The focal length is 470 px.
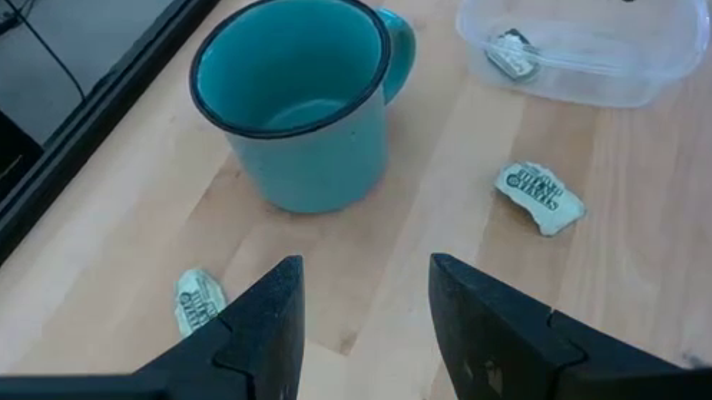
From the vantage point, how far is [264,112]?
32.2 centimetres

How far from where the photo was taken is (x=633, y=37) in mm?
347

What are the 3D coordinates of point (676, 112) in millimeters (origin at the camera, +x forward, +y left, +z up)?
(322, -213, 58)

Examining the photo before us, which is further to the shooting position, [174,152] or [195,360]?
[174,152]

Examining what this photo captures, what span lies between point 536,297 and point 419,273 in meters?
0.065

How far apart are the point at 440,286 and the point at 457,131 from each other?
24.9 cm

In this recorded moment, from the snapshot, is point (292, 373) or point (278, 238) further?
point (278, 238)

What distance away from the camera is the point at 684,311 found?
0.255 m

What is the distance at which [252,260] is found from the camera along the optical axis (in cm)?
29.4

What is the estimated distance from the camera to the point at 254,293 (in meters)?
0.084

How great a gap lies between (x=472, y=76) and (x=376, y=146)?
124mm

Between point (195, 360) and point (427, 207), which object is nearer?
point (195, 360)

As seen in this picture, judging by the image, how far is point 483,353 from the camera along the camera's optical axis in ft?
0.264

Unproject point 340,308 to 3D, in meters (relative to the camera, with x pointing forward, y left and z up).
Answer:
(0.273, 0.010, -0.063)

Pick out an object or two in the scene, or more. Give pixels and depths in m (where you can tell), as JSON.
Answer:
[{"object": "clear bin", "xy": [576, 32]}, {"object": "packet", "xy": [535, 194], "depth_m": 0.289}, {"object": "teal mug", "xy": [304, 96], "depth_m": 0.335}]

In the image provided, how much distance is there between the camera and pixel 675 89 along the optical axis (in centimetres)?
33.2

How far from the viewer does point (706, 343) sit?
246mm

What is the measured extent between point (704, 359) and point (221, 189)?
0.294 metres
